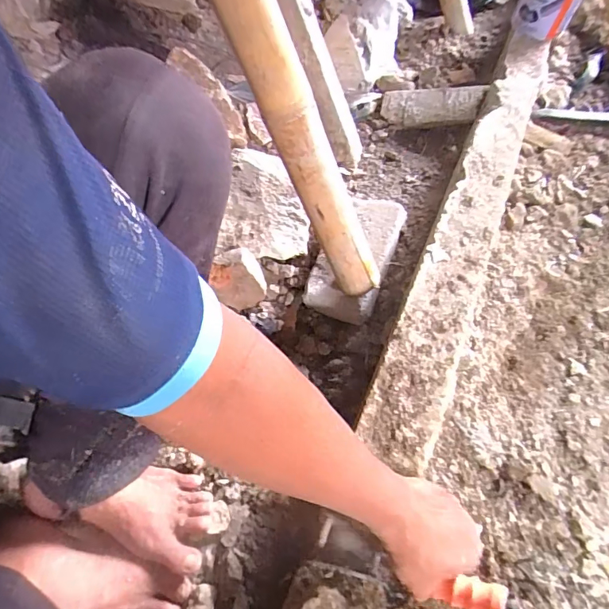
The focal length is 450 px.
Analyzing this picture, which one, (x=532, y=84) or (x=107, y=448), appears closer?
(x=107, y=448)

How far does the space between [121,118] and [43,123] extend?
0.103 metres

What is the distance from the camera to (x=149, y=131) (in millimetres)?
269

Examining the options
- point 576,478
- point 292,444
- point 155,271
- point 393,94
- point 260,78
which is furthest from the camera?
point 393,94

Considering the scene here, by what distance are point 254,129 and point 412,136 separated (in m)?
0.271

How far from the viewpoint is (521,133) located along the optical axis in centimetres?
67.1

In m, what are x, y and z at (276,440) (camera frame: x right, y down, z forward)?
(-0.018, 0.088, 0.293)

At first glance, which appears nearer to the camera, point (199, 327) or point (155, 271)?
point (155, 271)

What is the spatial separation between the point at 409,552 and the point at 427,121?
2.138 ft

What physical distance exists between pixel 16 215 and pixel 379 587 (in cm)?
48.3

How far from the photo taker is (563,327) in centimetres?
62.7

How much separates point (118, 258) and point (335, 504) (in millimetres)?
261

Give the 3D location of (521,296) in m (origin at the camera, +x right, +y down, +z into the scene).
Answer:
(0.311, -0.011, 0.650)

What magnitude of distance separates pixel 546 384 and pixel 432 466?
198mm

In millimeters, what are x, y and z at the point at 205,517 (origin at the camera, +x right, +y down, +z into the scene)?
(-116, 248, 529)

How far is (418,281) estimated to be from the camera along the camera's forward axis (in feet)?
1.834

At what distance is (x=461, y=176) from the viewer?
0.636 metres

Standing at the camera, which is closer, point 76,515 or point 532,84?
point 76,515

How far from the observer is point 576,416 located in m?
0.570

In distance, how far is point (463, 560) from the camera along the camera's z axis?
1.344 feet

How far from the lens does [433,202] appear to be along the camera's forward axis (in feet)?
2.229

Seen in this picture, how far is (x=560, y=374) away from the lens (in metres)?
0.598

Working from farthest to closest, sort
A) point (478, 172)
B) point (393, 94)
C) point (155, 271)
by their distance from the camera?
point (393, 94)
point (478, 172)
point (155, 271)
